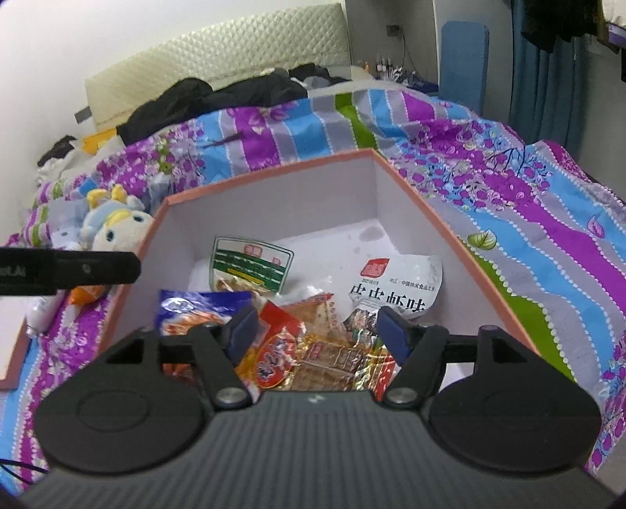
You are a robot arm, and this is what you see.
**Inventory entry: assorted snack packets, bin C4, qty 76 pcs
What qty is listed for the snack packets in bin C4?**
76 pcs

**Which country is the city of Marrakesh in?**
Marrakesh is in Morocco.

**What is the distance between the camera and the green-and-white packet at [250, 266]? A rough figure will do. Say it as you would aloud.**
Thirty-five centimetres

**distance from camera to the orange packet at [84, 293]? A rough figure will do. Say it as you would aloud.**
Thirty-six centimetres

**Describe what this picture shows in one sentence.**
A black gripper faces an open box of assorted snack packets sitting on a bed with a colourful striped floral cover.

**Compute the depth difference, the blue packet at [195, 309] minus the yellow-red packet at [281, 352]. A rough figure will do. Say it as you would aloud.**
Five centimetres

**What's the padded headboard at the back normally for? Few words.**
Backing the head of a bed

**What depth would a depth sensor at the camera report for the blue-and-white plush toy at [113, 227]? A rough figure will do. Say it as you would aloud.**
Thirty-seven centimetres

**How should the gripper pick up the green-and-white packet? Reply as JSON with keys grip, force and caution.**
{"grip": "pinch by a free edge", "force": "light", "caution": "avoid crushing the contents or dragging nearby packets"}

